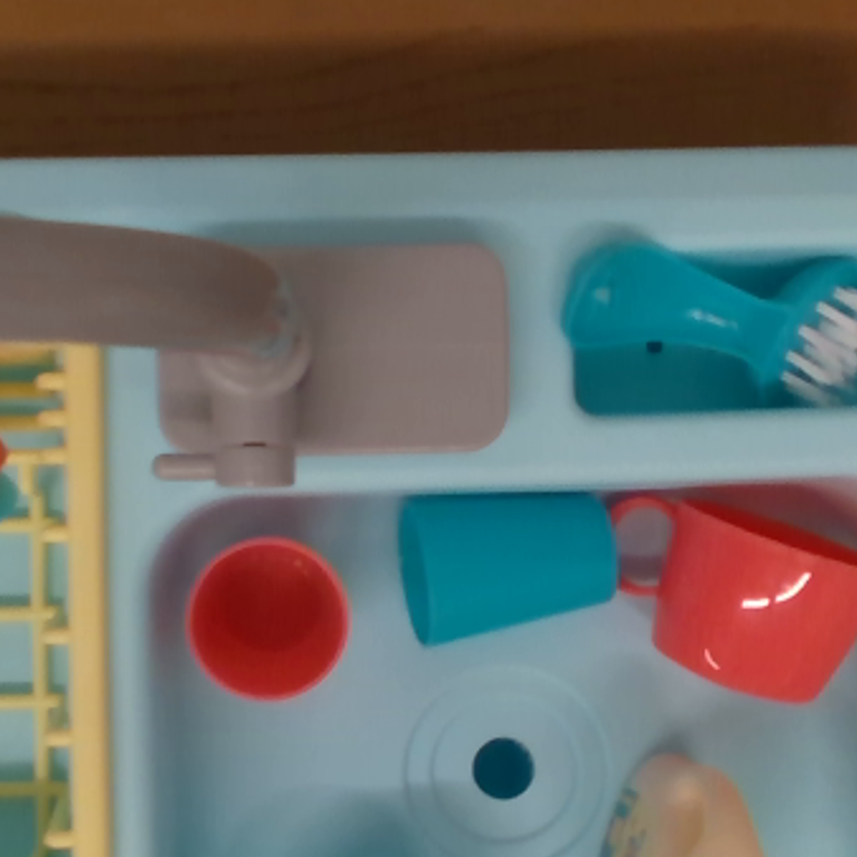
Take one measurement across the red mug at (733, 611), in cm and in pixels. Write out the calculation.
Physical size ≈ 4.4 cm
Endpoints: (711, 680), (764, 522)
Size in the image = sqrt((764 - 711)^2 + (680 - 522)^2) = 167 px
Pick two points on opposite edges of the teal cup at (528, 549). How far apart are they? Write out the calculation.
Physical size ≈ 5.7 cm
Endpoints: (402, 575), (611, 533)
Size in the image = sqrt((611 - 402)^2 + (575 - 533)^2) = 213 px
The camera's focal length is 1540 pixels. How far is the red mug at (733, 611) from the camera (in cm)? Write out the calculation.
Depth = focal length * physical size / size in the image = 1540 * 4.4 / 167 = 40.6 cm
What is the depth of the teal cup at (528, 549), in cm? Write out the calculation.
Depth = focal length * physical size / size in the image = 1540 * 5.7 / 213 = 41.2 cm
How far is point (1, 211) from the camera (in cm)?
37.9
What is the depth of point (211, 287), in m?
0.237
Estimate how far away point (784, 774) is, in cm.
45.0
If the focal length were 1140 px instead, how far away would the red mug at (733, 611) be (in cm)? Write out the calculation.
Depth = focal length * physical size / size in the image = 1140 * 4.4 / 167 = 30.0 cm
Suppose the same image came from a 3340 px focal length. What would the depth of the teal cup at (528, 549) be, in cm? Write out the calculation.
Depth = focal length * physical size / size in the image = 3340 * 5.7 / 213 = 89.4 cm
